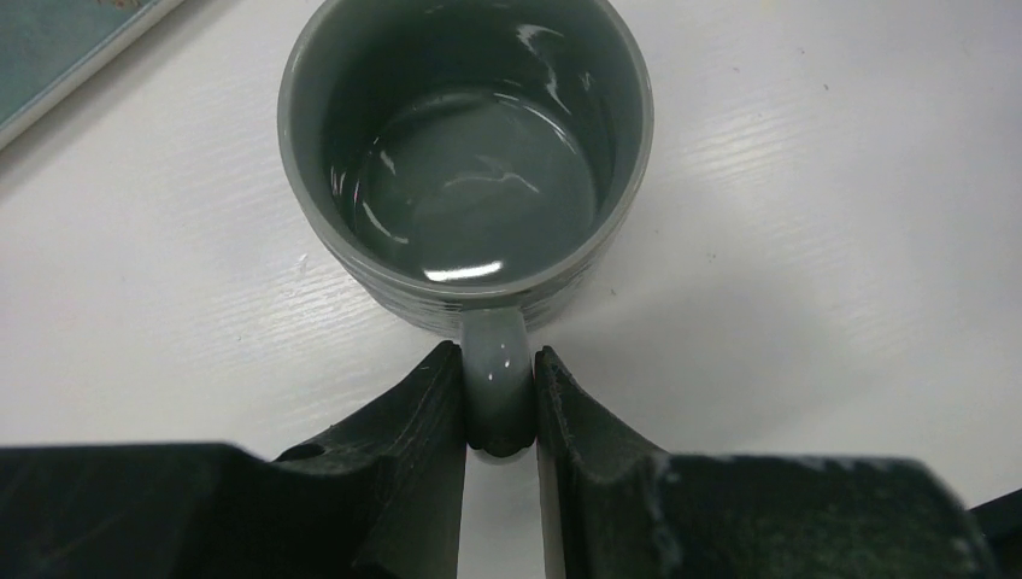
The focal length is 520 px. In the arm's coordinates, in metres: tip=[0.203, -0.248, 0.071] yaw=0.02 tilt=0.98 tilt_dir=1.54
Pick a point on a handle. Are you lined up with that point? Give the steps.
Handle: pixel (494, 343)
Spot straight below the gripper: (501, 353)
Offset right in the image ≈ -0.002 m
Offset up in the image ≈ 0.002 m
Image right, in the arm's axes = (cos(yaw), sin(yaw)) = (cos(0.02), sin(0.02)) = (1.000, 0.020)
Image up, in the arm's axes = (-sin(yaw), cos(yaw)) = (-0.020, 1.000)
Move = offset right × image right + offset up × image up = -0.002 × (1.000, 0.020) + 0.002 × (-0.020, 1.000) = (-0.002, 0.002) m
Goal = tip + move = (0.203, -0.248) + (-0.002, 0.002) = (0.201, -0.246) m
Length of the move = √((-0.002)² + 0.002²) = 0.003 m
Lined up (within 0.02 m)? 0.003 < 0.02, so yes
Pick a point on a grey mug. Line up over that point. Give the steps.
Grey mug: pixel (467, 105)
Spot straight below the gripper: (501, 353)
Offset right in the image ≈ -0.011 m
Offset up in the image ≈ 0.082 m
Image right, in the arm's axes = (cos(yaw), sin(yaw)) = (cos(0.02), sin(0.02)) = (1.000, 0.020)
Image up, in the arm's axes = (-sin(yaw), cos(yaw)) = (-0.020, 1.000)
Move = offset right × image right + offset up × image up = -0.011 × (1.000, 0.020) + 0.082 × (-0.020, 1.000) = (-0.013, 0.082) m
Goal = tip + move = (0.203, -0.248) + (-0.013, 0.082) = (0.190, -0.166) m
Length of the move = √((-0.013)² + 0.082²) = 0.083 m
Lined up to begin with (within 0.02 m)? 0.083 ≥ 0.02, so no
